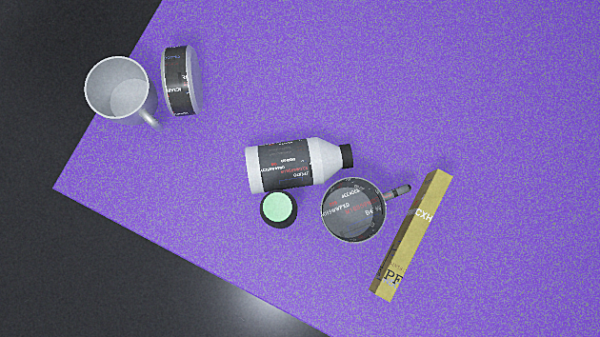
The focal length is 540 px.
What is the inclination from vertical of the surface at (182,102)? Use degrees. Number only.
37
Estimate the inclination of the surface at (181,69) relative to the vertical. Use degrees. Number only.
90
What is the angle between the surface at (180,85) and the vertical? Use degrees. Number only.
67
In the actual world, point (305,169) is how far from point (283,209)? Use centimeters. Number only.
8.8
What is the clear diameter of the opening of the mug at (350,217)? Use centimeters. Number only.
7.2
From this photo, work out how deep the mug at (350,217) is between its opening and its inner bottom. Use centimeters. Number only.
6.5
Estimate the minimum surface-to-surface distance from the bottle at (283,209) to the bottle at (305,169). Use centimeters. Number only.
0.4
